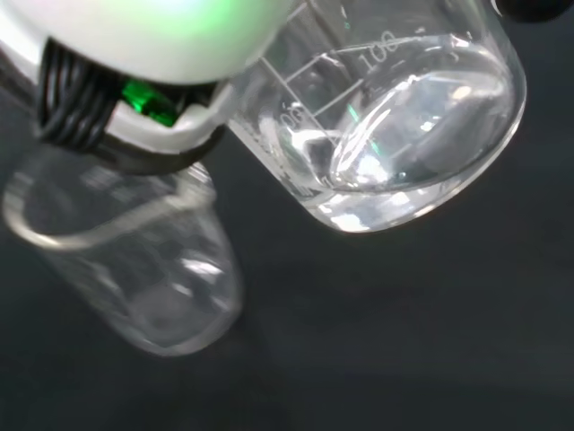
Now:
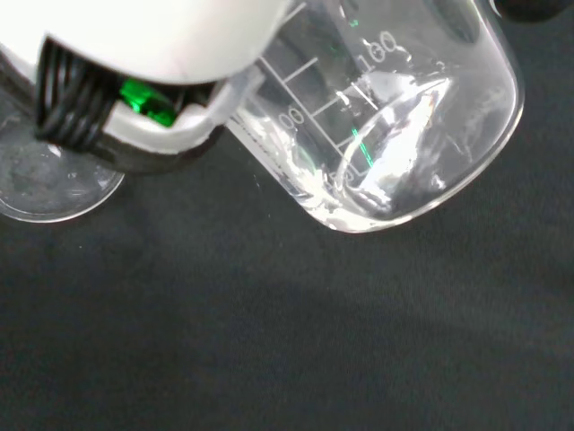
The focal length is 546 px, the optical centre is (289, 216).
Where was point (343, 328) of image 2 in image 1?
[447, 409]
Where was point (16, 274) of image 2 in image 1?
[152, 397]
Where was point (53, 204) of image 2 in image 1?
[175, 332]
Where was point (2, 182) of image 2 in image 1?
[136, 321]
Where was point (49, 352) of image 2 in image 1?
out of view
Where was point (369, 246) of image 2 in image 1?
[461, 323]
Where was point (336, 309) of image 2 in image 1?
[437, 391]
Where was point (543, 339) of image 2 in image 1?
out of view
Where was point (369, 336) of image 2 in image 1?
[476, 414]
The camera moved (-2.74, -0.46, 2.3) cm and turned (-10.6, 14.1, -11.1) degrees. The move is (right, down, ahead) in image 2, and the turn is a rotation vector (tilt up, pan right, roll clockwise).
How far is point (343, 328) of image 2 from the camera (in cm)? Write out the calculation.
Match in image 1: (447, 409)
Lens distortion: small
With the camera's turn undone = (447, 409) rotated by (10.6, -14.1, 11.1) degrees = (278, 309)
Parallax in x = 278 - 343 = -65 px
Pixels from centre = 278 - 289 = -11 px
Depth = (focal length * move right - pixels from centre * move ahead) / parallax = (546 * (-2.74) - (-11) * 2.3) / (-65) = (-1496.04 - (-25.3)) / (-65) = -1470.74 / (-65) = 22.6 cm
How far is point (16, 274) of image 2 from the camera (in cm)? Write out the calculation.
Match in image 1: (152, 397)
Lens distortion: small
With the camera's turn undone = (152, 397) rotated by (10.6, -14.1, 11.1) degrees = (-20, 259)
Parallax in x = -20 - 16 = -36 px
Pixels from centre = -20 - 289 = -309 px
Depth = (focal length * move right - pixels from centre * move ahead) / parallax = (546 * (-2.74) - (-309) * 2.3) / (-36) = (-1496.04 - (-710.7)) / (-36) = -785.34 / (-36) = 21.8 cm
